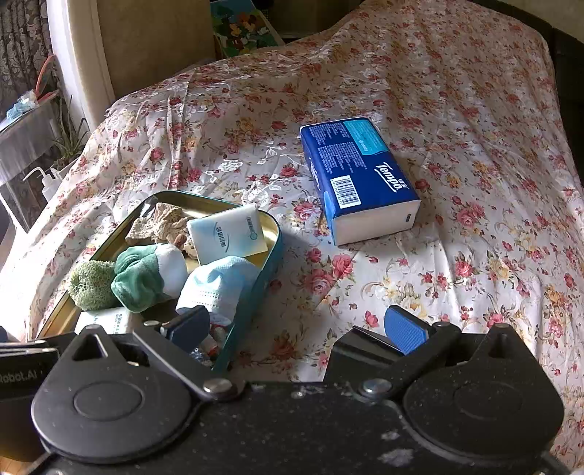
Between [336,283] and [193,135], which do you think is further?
[193,135]

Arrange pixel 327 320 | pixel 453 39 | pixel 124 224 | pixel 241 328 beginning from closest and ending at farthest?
1. pixel 241 328
2. pixel 327 320
3. pixel 124 224
4. pixel 453 39

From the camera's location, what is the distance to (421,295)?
10.09 inches

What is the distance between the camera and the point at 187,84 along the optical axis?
409 millimetres

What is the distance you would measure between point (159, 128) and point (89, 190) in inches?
6.92

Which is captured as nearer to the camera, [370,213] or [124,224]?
[370,213]

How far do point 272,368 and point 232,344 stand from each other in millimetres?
49

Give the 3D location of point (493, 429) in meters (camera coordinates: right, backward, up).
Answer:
(0.039, -0.034, -0.038)

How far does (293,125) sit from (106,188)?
0.350 meters

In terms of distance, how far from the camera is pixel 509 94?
49.5 cm

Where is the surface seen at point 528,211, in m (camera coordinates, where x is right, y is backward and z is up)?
(0.351, -0.306, 0.045)

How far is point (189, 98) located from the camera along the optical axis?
39.1 centimetres

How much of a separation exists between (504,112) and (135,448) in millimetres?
781

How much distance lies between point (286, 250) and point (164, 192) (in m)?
0.184

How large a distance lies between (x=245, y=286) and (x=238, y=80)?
39.9cm

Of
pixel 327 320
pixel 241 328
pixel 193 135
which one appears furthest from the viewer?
pixel 193 135

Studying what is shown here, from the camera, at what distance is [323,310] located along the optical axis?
0.869 ft

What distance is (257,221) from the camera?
27.4 centimetres

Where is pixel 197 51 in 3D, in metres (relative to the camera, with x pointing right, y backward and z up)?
(-0.276, -0.571, 0.512)

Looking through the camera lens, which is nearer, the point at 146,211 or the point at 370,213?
the point at 370,213

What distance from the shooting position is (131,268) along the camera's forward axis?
0.709 ft

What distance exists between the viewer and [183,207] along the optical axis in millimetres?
337

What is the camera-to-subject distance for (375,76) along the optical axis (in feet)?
1.722
